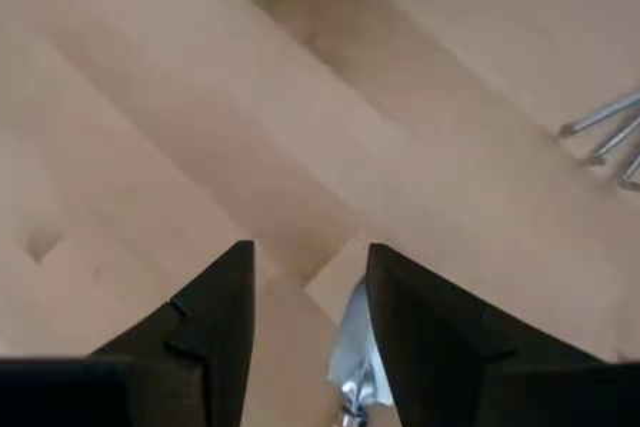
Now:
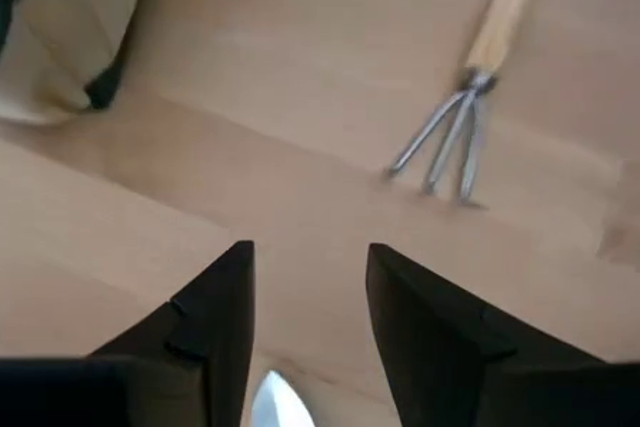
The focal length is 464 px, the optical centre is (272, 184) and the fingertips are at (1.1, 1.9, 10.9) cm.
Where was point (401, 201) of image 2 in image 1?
[562, 165]
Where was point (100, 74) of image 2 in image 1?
out of view
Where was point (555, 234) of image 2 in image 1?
out of view
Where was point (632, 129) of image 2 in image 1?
out of view
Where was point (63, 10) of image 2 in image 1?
out of view
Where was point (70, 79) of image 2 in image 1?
out of view
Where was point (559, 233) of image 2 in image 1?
out of view
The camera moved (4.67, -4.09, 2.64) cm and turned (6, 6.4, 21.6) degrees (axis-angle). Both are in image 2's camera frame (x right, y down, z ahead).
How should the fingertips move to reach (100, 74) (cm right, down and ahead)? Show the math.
Match in image 1: out of view, so can't triangulate
Estimated depth ≈ 20.8 cm
Right of the camera = (x - centre x) * depth / focal length = (100 - 272) * 20.8 / 464 = -7.7 cm
Down from the camera = (y - centre y) * depth / focal length = (74 - 184) * 20.8 / 464 = -4.9 cm
Offset = (right, down, depth) - fingertips = (-7.7, -4.9, 20.8) - (1.1, 1.9, 10.9) = (-8.8, -6.8, 9.9) cm
Between the fingers? no
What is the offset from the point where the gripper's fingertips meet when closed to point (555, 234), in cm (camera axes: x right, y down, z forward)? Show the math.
Match in image 1: out of view, so can't triangulate
Estimated depth ≈ 20.6 cm
Right of the camera ≈ 12.7 cm
Down from the camera ≈ 2.3 cm
Offset = (right, down, depth) - fingertips = (12.7, 2.3, 20.6) - (1.1, 1.9, 10.9) = (11.6, 0.4, 9.7) cm
Between the fingers? no
